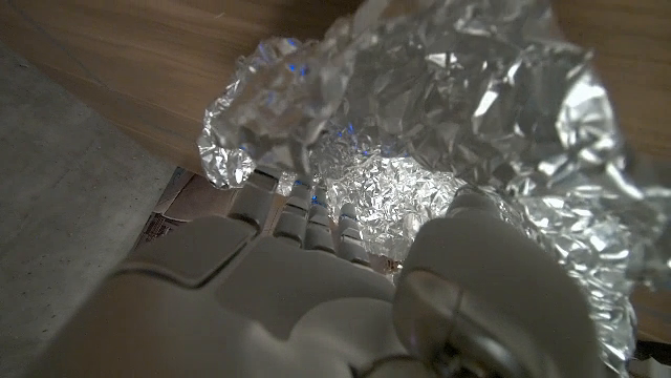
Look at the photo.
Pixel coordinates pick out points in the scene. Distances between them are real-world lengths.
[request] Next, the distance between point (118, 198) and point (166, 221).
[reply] Approximately 5.9 inches
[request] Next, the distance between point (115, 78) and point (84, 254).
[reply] Approximately 21.6 inches
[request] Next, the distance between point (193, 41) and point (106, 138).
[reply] Approximately 23.9 inches
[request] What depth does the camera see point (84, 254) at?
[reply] Approximately 25.1 inches
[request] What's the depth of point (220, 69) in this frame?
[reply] Approximately 9.4 inches
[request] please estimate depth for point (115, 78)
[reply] Approximately 14.2 inches
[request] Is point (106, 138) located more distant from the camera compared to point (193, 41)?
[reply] Yes
